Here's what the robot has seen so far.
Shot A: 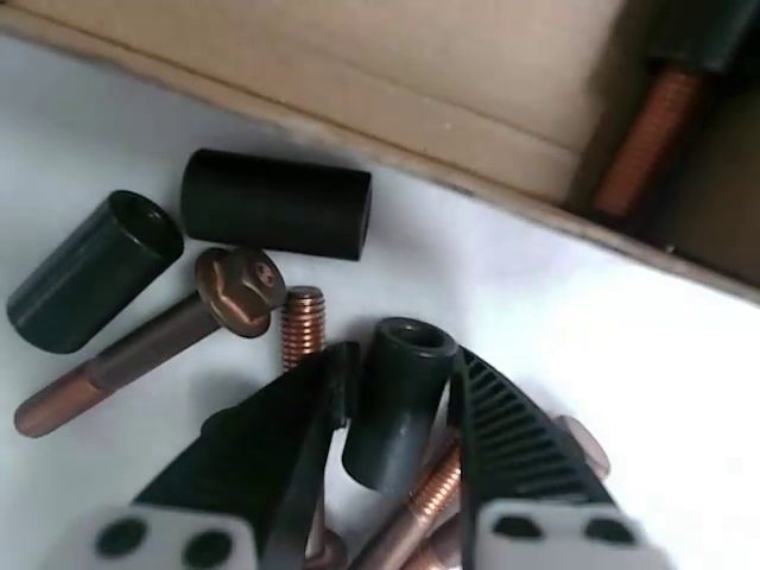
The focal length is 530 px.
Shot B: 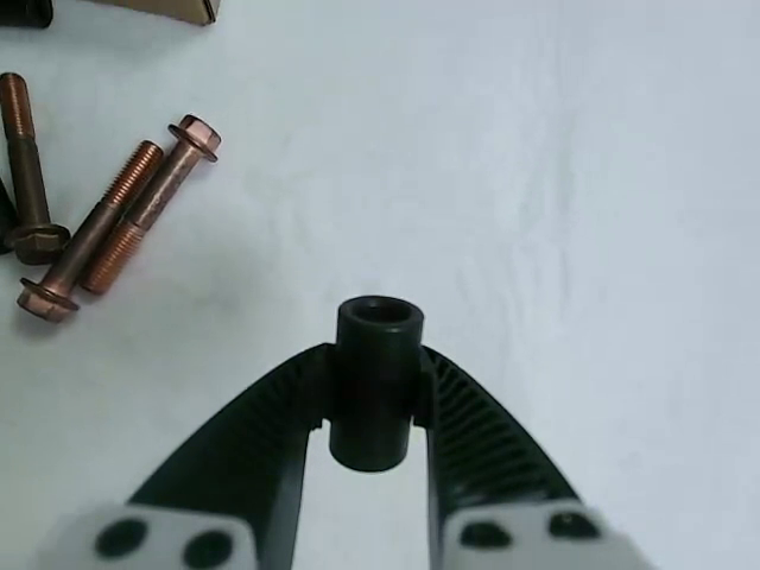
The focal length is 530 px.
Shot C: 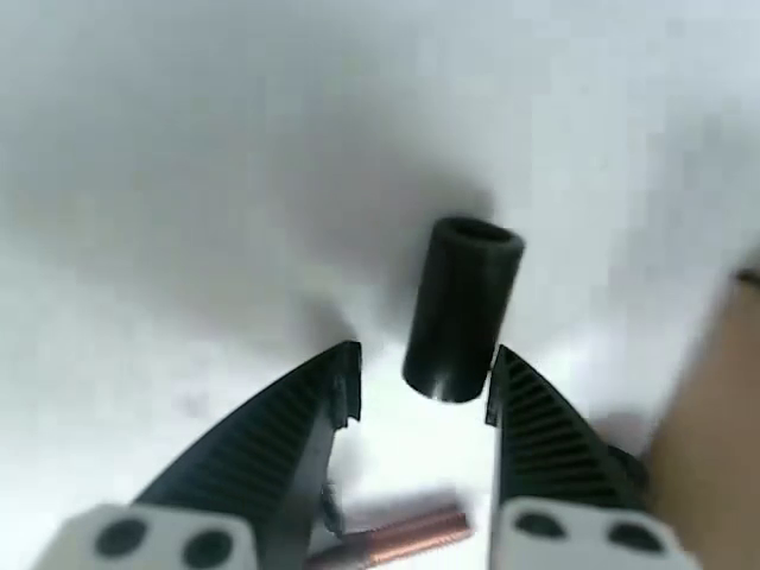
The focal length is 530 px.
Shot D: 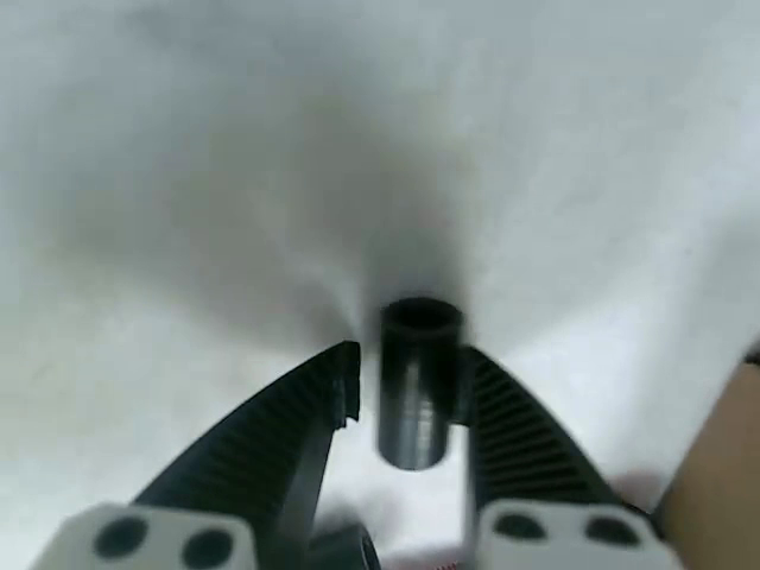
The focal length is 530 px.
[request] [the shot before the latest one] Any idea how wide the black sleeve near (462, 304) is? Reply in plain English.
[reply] From the image, the width of the black sleeve near (462, 304) is estimated at 0.7 inches.
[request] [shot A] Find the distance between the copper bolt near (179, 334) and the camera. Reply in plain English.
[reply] The camera sees the copper bolt near (179, 334) at a depth of 4.6 inches.
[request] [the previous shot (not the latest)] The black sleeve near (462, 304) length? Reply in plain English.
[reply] The span of the black sleeve near (462, 304) along its longest direction is 1.5 inches.
